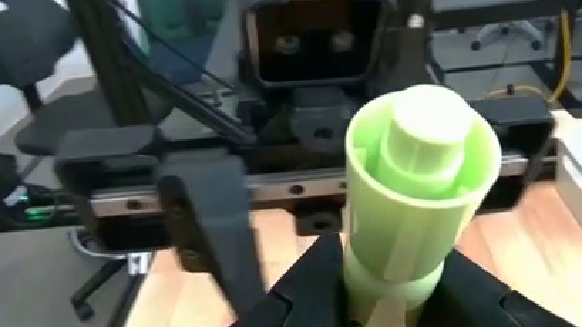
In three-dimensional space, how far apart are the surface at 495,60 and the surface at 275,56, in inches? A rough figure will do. approximately 123 in
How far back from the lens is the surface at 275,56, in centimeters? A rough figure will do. approximately 16 cm
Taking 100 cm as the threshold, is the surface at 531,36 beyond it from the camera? yep
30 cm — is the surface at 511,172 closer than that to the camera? yep
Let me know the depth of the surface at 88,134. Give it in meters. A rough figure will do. approximately 0.17 m
